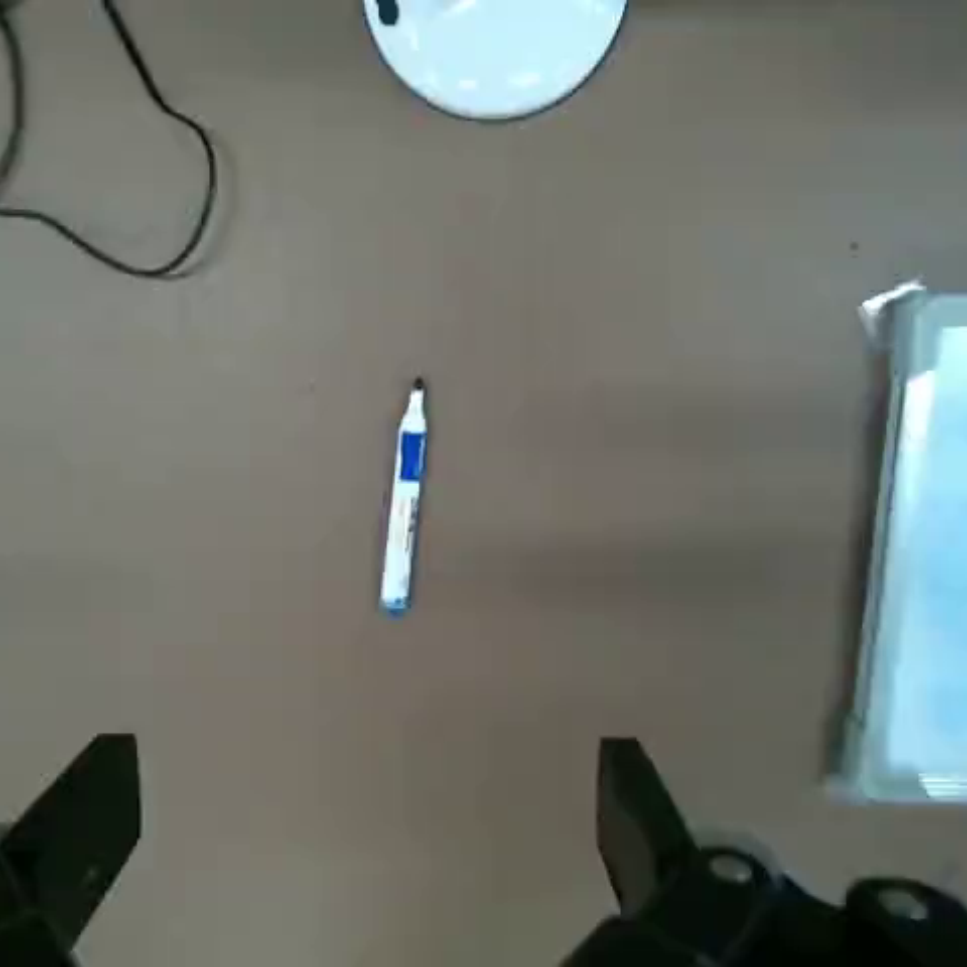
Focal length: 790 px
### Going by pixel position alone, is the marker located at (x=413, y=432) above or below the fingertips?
Above

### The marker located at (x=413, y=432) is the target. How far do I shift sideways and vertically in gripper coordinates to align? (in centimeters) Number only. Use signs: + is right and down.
0.3, -4.9

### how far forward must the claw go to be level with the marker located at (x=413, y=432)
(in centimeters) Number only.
29.6

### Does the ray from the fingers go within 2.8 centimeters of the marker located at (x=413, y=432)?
No

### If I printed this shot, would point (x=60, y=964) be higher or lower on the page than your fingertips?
Lower

